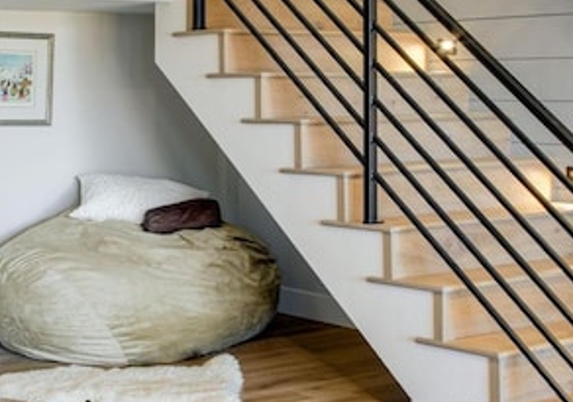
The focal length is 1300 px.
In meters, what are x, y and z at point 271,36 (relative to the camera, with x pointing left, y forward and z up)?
(0.06, 5.12, 0.65)

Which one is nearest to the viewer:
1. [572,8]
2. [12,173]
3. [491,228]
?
[491,228]

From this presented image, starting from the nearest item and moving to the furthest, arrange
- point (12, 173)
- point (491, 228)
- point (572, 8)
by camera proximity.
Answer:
point (491, 228), point (572, 8), point (12, 173)

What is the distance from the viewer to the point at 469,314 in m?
4.11

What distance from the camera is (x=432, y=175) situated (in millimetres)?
4774

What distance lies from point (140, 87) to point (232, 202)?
78 cm

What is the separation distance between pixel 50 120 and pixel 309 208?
195cm

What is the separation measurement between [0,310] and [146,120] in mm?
1443

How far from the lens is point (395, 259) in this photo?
166 inches

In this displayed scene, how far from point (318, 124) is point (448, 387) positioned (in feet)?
3.60

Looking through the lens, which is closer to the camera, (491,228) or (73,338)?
(491,228)

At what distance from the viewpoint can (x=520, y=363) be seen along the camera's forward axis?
3892 millimetres

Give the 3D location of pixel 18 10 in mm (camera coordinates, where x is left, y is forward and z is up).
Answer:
(1214, 5802, 861)

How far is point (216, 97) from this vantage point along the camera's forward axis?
4.92 metres

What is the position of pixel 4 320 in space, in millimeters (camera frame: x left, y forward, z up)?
(1131, 5219, -480)

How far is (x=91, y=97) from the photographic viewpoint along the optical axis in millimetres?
6142

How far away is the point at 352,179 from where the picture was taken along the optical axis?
14.5 ft

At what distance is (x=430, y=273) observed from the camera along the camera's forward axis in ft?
14.1

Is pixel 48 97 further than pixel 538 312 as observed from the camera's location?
Yes

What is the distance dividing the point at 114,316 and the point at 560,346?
1.98 meters

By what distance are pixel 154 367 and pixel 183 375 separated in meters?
0.21

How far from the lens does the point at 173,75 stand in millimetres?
5154

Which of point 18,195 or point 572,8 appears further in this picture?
point 18,195
